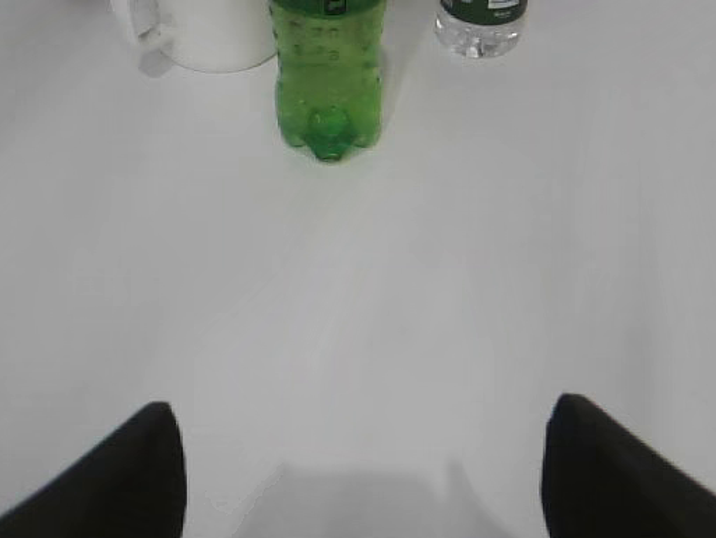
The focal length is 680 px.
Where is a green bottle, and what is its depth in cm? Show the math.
Location: (327, 38)
Opposite edges: (278, 80), (380, 80)
Apparent size = 380 - 278 = 102 px
True size ≈ 5.3 cm
Distance = focal length × true size / apparent size = 680 × 5.3 / 102 = 35.3 cm
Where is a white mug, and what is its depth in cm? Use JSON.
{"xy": [210, 35], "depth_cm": 40.2}
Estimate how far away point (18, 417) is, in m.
0.30
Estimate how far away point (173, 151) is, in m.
0.38
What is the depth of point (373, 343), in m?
0.32
